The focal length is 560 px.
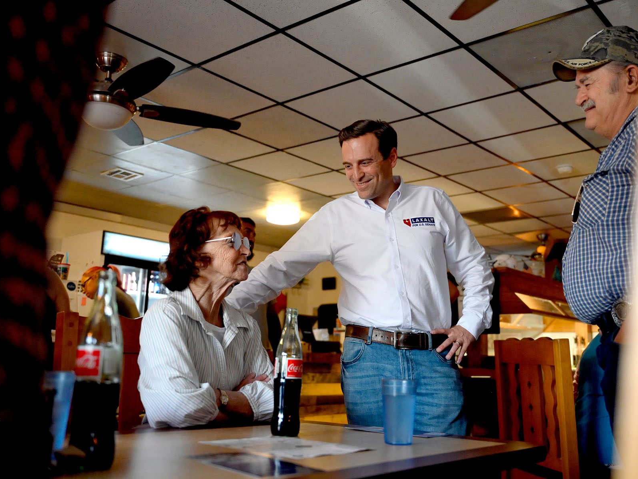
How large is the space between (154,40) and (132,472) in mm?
3131

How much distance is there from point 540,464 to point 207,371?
108cm

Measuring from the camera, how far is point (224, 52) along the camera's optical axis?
138 inches

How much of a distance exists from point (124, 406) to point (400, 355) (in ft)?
2.87

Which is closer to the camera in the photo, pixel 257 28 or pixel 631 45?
pixel 631 45

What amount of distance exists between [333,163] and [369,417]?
3.93 m

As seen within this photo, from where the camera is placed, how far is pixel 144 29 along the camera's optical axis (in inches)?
129

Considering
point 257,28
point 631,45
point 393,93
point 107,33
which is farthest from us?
point 393,93

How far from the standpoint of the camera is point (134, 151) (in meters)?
5.40

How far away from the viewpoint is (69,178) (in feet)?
1.16

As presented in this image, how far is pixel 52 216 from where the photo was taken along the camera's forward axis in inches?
12.9

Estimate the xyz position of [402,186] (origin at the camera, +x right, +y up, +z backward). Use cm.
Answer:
(32, 20, -213)

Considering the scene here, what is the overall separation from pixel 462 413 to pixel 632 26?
2.52 meters

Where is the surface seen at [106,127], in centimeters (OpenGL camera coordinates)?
(-133, 70, -352)

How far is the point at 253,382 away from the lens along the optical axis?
166cm

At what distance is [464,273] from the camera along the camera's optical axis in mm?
2134

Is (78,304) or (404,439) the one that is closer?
(404,439)

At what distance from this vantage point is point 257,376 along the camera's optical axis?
1.74 m

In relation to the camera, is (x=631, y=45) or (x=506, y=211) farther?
(x=506, y=211)

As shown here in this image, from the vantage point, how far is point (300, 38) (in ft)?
10.9

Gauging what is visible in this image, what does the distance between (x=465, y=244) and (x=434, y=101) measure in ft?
7.34

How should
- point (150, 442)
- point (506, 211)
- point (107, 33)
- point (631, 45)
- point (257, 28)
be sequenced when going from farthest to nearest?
point (506, 211) → point (257, 28) → point (631, 45) → point (150, 442) → point (107, 33)

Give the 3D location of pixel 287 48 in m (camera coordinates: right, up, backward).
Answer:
(-0.19, 1.17, -3.43)
